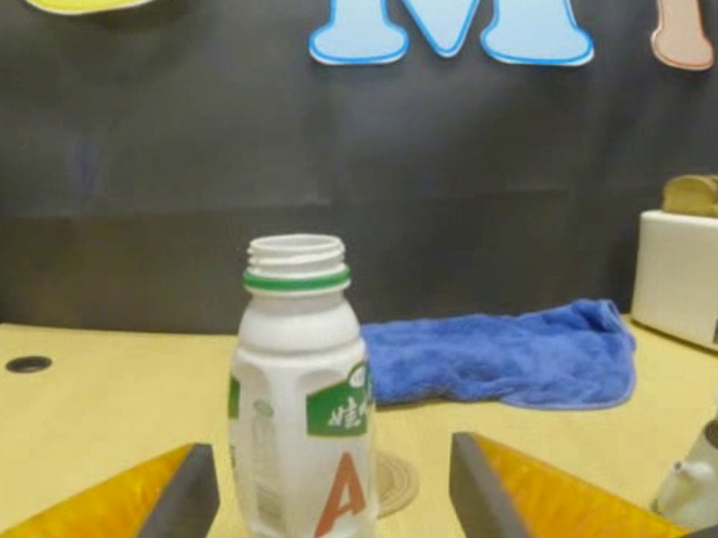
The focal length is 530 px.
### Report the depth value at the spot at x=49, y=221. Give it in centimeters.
I'd say 61.8 cm.

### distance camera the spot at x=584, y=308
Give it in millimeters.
559 mm from the camera.

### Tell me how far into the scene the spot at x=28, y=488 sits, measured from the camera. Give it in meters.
The depth is 0.299 m.

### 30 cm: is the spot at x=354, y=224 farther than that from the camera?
Yes

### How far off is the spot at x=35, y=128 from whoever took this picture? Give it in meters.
That's 0.589 m.

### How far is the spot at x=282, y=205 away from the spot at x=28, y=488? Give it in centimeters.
Around 46.1 cm.

